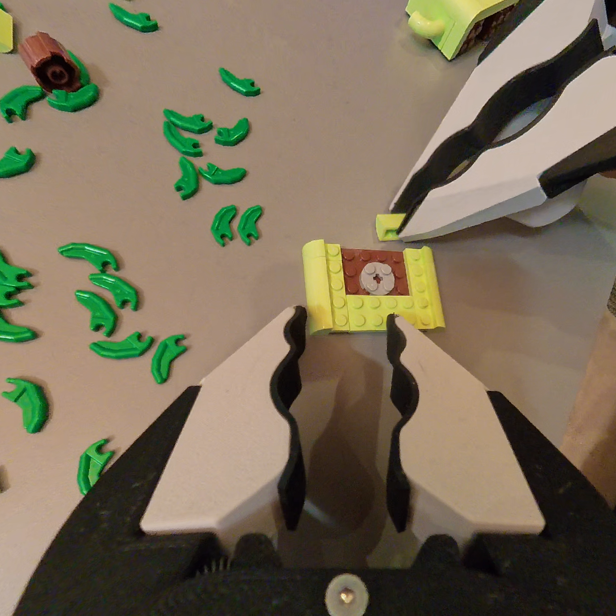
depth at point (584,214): 21cm.
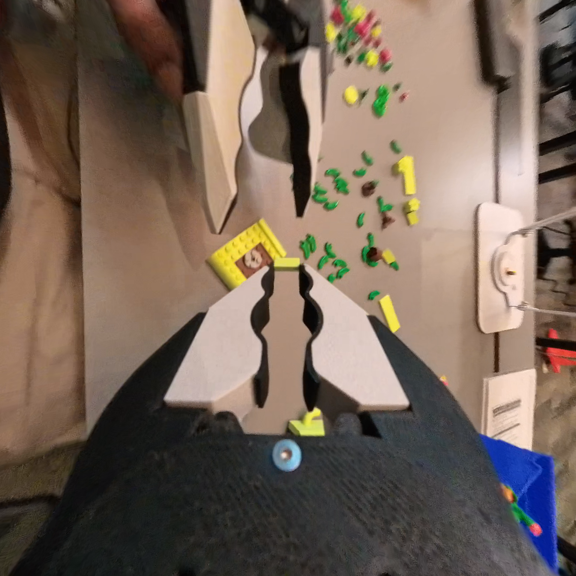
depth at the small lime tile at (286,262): 15cm.
